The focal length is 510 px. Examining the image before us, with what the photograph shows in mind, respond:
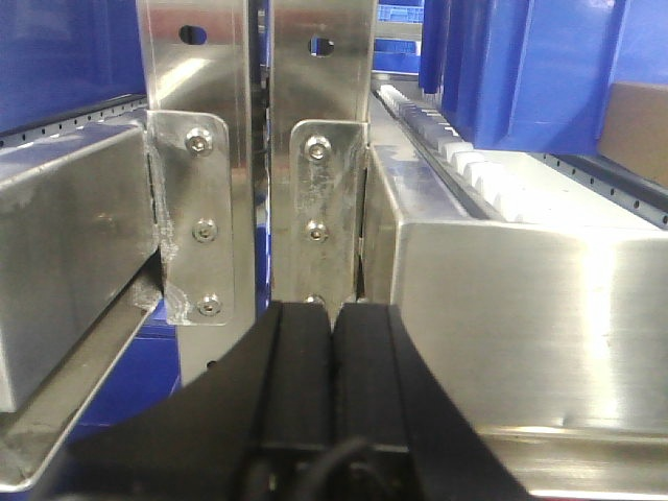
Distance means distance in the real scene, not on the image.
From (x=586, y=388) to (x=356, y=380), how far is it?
0.128m

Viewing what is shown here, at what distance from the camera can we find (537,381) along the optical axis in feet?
0.571

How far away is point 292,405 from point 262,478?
0.043 feet

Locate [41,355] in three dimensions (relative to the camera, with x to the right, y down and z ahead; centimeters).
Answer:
(-11.1, 5.0, 20.5)

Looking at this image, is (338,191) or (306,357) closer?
(306,357)

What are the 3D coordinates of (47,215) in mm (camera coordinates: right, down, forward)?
(-107, -5, 202)

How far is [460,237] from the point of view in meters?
0.161

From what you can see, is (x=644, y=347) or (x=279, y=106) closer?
(x=644, y=347)

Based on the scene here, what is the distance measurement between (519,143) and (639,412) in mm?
279

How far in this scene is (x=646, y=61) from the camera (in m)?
0.395

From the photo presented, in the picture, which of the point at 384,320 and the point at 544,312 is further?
the point at 544,312

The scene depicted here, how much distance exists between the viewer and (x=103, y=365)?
24.8 cm

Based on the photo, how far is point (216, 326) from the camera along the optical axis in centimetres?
30.3

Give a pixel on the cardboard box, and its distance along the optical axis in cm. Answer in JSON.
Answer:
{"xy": [639, 126], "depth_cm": 36.8}

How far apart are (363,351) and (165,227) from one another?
20.3 centimetres

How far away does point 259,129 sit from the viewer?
26.8cm

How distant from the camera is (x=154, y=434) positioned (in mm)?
65

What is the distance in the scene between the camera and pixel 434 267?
0.164 m
